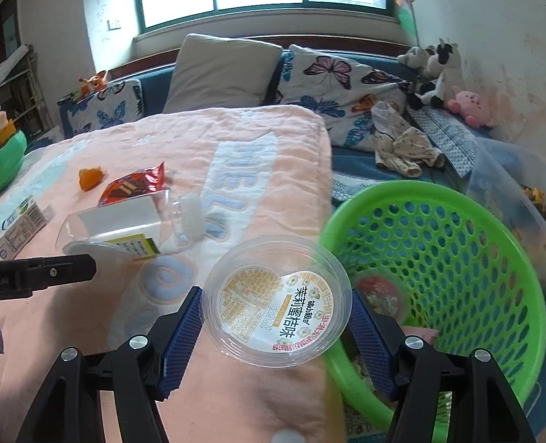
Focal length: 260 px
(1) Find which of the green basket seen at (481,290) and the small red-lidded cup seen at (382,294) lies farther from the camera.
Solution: The small red-lidded cup is farther.
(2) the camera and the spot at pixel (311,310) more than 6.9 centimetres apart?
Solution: Yes
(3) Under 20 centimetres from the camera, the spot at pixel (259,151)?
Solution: No
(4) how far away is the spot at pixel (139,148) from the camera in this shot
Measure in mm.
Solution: The spot at pixel (139,148) sits about 415 millimetres away.
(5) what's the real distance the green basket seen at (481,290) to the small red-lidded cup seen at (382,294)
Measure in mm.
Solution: It's about 152 millimetres.
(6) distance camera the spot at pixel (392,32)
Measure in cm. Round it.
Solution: It's about 133 centimetres away.
